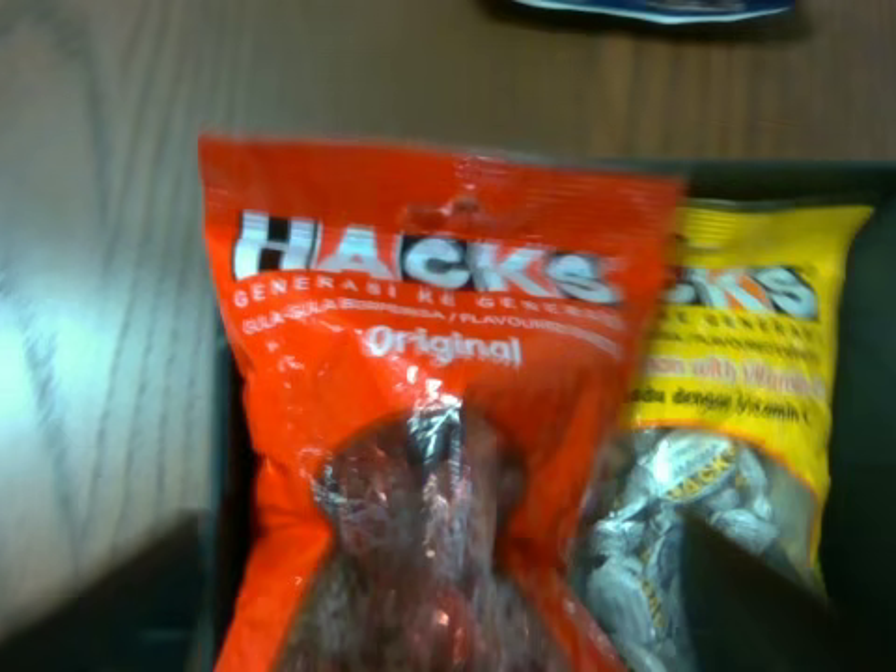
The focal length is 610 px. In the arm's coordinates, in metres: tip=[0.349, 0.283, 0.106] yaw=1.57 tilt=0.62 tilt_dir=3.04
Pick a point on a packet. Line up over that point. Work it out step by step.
Packet: pixel (717, 456)
Going straight down, the gripper lands at: (422, 535)
Offset right in the picture ≈ 0.081 m
Offset up in the picture ≈ 0.015 m
Picture right, in the arm's axes = (cos(yaw), sin(yaw)) = (cos(1.57), sin(1.57)) = (0.001, 1.000)
Picture up, in the arm's axes = (-sin(yaw), cos(yaw)) = (-1.000, 0.001)
Move = offset right · picture right + offset up · picture up = 0.081 · (0.001, 1.000) + 0.015 · (-1.000, 0.001) = (-0.015, 0.081) m
Target = tip + move = (0.349, 0.283) + (-0.015, 0.081) = (0.334, 0.364) m
Distance to move = √((-0.015)² + 0.081²) = 0.082 m
Lined up already (within 0.02 m)? 0.082 ≥ 0.02, so no
